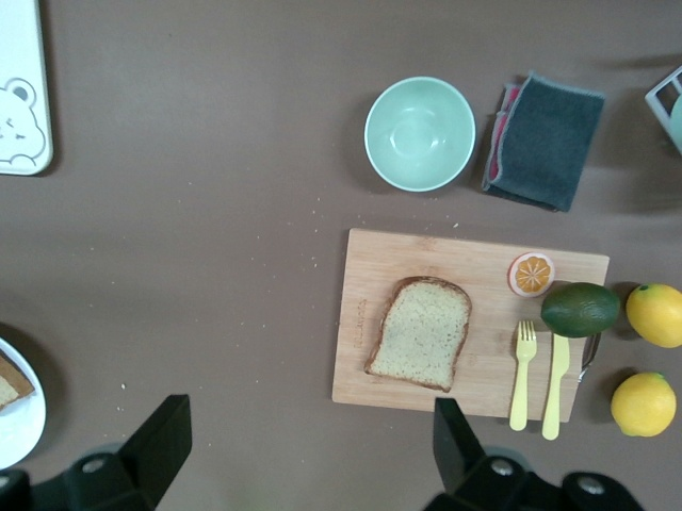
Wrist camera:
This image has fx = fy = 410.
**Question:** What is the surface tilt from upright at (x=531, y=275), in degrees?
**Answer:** around 88°

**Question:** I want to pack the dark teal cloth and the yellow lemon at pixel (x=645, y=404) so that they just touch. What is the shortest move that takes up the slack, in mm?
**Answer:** around 239 mm

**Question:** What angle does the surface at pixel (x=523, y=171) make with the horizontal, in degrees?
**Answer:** around 18°

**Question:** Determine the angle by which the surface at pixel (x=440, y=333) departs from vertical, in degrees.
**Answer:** around 88°

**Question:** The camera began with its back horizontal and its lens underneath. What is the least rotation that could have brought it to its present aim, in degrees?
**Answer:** around 13°

